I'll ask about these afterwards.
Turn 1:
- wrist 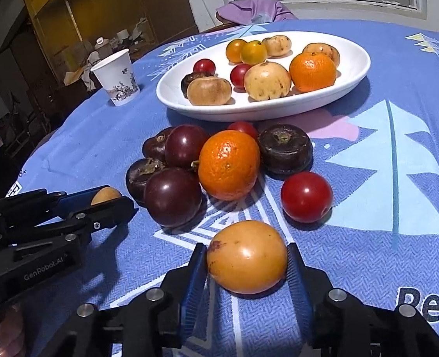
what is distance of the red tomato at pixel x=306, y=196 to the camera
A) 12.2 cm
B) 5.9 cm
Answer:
A) 12.2 cm
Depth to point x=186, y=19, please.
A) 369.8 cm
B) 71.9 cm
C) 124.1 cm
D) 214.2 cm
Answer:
C) 124.1 cm
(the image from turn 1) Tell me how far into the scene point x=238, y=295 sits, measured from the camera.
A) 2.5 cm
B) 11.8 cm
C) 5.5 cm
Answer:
B) 11.8 cm
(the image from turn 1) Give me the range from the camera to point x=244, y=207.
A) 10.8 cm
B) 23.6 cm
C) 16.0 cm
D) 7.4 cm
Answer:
C) 16.0 cm
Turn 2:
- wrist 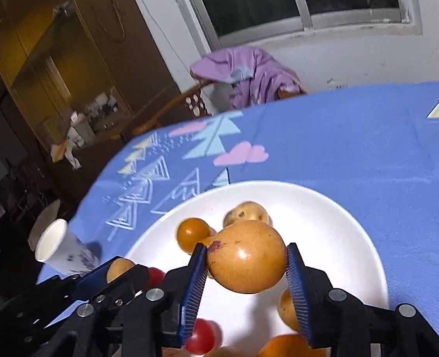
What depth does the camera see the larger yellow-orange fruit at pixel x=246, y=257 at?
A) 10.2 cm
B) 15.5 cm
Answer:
A) 10.2 cm
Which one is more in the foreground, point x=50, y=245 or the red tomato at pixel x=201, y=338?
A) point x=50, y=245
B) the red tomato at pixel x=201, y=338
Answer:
B) the red tomato at pixel x=201, y=338
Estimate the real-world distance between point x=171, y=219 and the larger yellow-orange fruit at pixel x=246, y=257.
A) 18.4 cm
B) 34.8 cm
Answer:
A) 18.4 cm
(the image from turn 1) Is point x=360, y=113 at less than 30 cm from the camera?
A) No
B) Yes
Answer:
B) Yes
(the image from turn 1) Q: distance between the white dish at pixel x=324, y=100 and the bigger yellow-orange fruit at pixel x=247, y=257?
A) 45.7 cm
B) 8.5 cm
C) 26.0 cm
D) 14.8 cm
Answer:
D) 14.8 cm
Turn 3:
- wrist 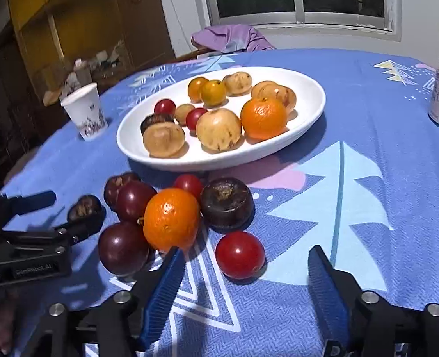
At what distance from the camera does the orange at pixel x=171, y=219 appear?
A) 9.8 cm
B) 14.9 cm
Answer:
B) 14.9 cm
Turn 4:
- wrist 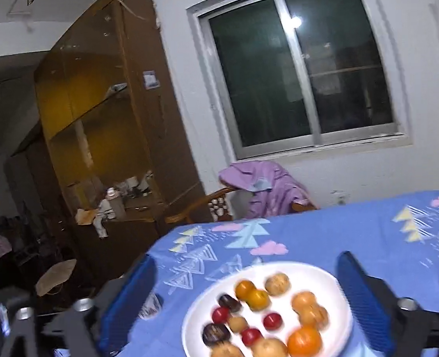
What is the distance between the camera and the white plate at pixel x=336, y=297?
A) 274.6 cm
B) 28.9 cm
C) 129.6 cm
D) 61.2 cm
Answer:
B) 28.9 cm
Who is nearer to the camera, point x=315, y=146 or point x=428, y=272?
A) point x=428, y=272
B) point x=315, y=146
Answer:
A) point x=428, y=272
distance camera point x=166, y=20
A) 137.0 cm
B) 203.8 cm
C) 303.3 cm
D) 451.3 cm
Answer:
A) 137.0 cm
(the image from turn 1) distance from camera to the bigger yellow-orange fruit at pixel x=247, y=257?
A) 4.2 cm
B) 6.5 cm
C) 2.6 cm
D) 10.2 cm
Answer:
D) 10.2 cm
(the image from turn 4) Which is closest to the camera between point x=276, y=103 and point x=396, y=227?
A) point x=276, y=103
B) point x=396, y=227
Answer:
B) point x=396, y=227
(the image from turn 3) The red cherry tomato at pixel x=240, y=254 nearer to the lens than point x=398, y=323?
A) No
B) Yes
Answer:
A) No
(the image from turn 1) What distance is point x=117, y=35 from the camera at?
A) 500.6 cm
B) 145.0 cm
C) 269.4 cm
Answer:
B) 145.0 cm
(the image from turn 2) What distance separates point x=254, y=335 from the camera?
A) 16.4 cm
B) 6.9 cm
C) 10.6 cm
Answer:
A) 16.4 cm
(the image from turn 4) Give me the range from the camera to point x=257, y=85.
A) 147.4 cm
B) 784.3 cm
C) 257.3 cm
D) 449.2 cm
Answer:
A) 147.4 cm
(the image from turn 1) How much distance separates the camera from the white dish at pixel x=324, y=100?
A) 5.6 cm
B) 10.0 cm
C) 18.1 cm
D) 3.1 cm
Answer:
C) 18.1 cm
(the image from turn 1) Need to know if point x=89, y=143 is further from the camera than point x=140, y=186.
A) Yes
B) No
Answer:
A) Yes
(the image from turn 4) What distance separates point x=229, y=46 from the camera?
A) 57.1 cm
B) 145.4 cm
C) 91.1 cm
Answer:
B) 145.4 cm
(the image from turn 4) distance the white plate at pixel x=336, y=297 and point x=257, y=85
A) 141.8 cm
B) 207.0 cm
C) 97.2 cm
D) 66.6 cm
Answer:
A) 141.8 cm
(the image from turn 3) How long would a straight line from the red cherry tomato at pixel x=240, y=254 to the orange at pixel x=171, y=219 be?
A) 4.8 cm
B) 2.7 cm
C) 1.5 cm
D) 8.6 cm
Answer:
A) 4.8 cm
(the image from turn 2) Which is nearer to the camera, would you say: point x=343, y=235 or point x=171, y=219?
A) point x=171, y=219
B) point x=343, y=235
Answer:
B) point x=343, y=235
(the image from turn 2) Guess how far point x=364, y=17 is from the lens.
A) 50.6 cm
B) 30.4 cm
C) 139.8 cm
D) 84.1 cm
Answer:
D) 84.1 cm
